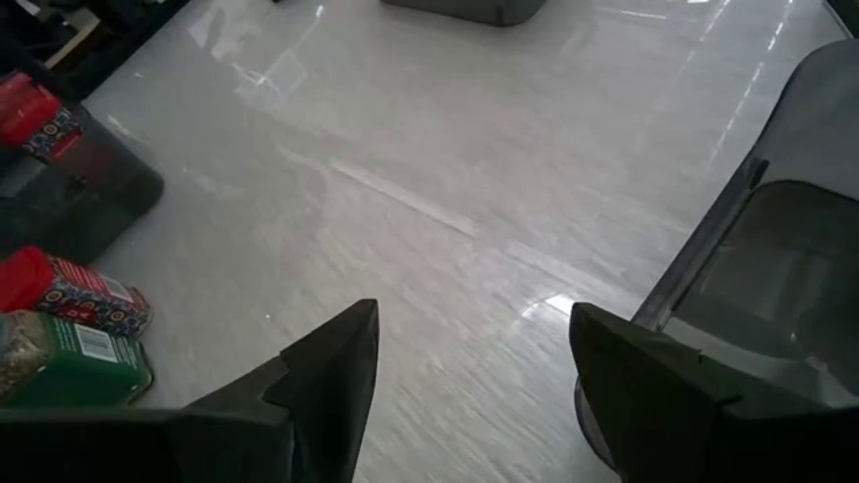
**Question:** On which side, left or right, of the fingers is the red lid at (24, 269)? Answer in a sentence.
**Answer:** The side of the gripper that the red lid at (24, 269) is on is the left.

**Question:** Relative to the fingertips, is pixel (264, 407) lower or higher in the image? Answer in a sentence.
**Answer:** Pixel (264, 407) is lower in the image.

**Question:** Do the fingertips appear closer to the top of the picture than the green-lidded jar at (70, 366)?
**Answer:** Yep.

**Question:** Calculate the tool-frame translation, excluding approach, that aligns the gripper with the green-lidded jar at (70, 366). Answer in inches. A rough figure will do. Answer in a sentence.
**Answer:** In the gripper's own frame, pointing the fingers straight at the green-lidded jar at (70, 366) calls for a shift of 9 in left and 4 in down.

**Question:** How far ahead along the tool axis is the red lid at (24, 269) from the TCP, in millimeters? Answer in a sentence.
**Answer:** The approach depth from the fingertips to the red lid at (24, 269) is about 146 mm.

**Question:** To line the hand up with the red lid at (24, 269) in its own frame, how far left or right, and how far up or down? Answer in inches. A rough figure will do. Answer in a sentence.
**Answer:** To center the red lid at (24, 269) on the tool axis, the gripper moves 10 in left and 2 in down.

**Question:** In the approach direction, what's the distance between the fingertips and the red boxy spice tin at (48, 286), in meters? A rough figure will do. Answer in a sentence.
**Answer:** The axial distance from the jaws to the red boxy spice tin at (48, 286) is 0.14 m.

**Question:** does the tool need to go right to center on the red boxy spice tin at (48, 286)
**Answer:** nope

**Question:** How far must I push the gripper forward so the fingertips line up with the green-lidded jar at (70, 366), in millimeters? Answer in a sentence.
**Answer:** The along-axis distance from the fingertips to the green-lidded jar at (70, 366) works out to 114 mm.

